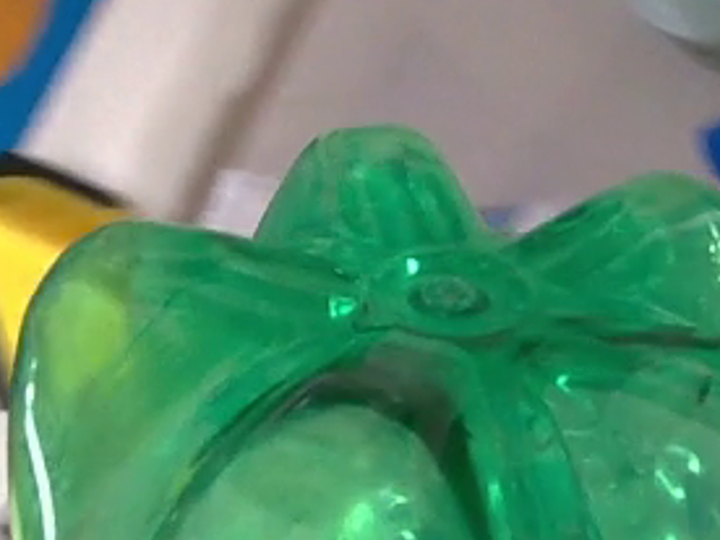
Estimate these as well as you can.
Query: I'd like the distance from the camera to the point at 504,210.
Result: roughly 57.2 centimetres
Query: Give the 3D distance separating the point at 504,210 and the point at 43,199.
Result: roughly 37.4 centimetres
Query: Quick one: depth of the point at 413,110?
Result: roughly 66.8 centimetres
Query: Does the camera see the point at 43,199 from a shorter distance than the point at 483,316? Answer yes or no.
Result: no
